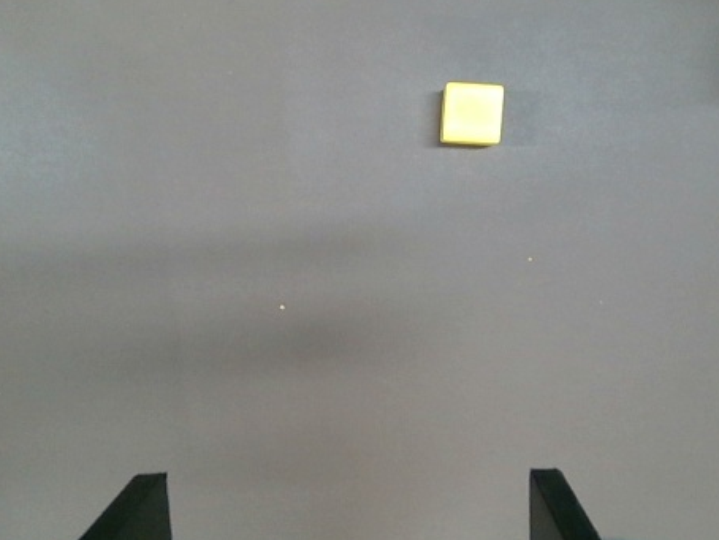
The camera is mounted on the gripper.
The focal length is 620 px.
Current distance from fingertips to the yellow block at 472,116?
About 419 mm straight-line.

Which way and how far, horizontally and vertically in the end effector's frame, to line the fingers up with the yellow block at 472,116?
Shift 86 mm right and 140 mm up.

